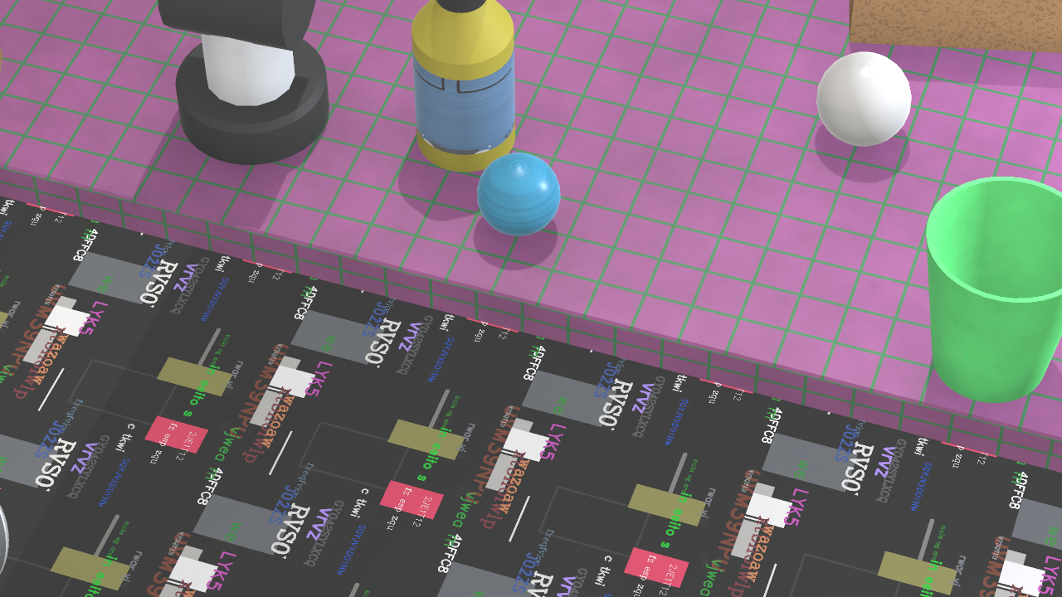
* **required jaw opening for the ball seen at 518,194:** 0.05 metres
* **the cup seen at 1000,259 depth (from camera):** 1.59 metres
